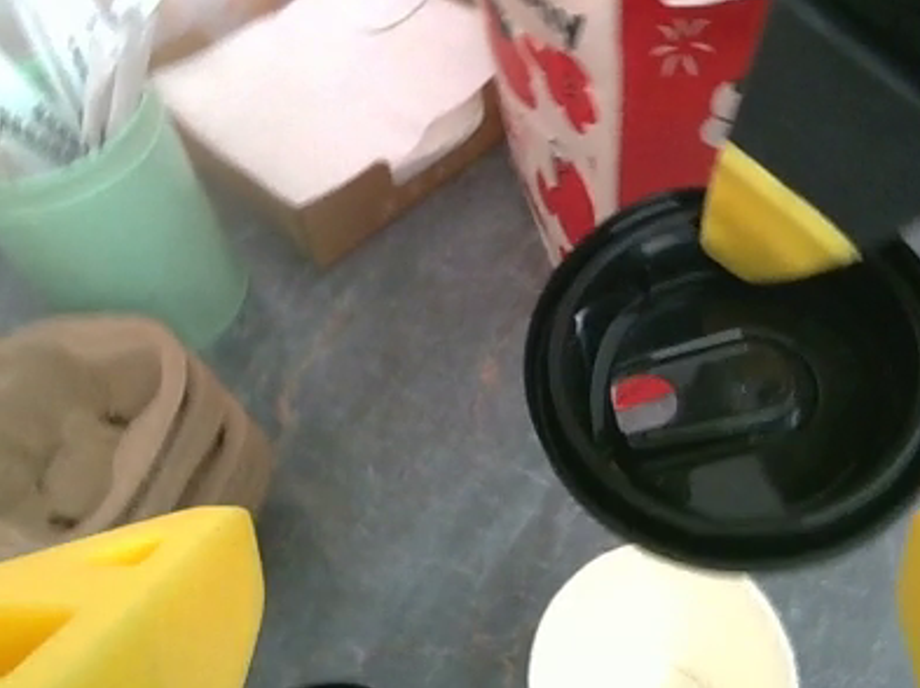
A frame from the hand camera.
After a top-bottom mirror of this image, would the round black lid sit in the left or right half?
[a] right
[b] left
a
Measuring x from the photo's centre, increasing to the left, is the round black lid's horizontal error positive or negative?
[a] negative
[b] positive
a
